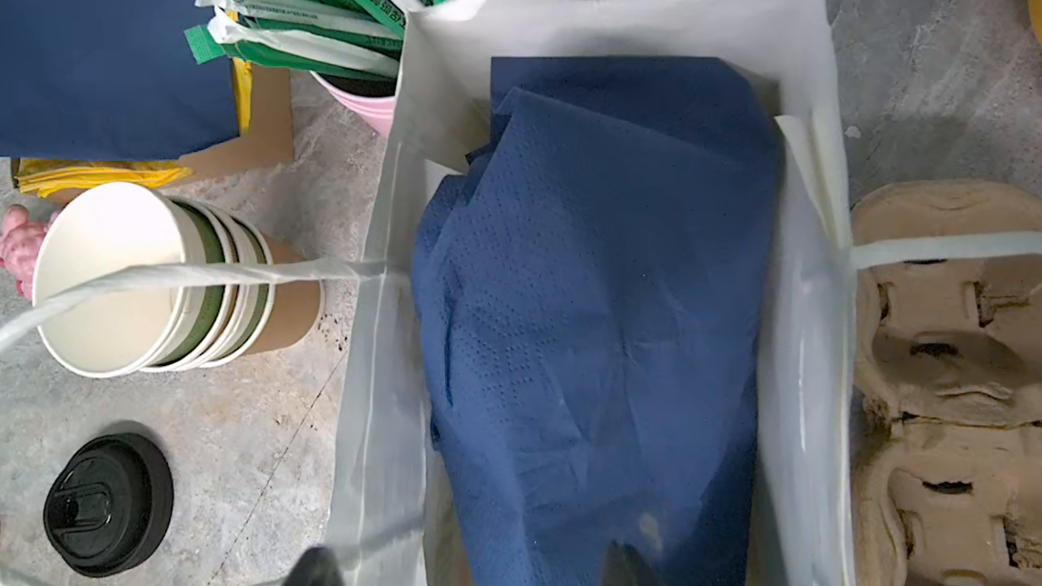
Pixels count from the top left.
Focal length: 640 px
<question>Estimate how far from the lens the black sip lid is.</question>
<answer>45.1 cm</answer>
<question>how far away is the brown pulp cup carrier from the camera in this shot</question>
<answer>31.8 cm</answer>
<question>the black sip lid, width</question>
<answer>8.5 cm</answer>
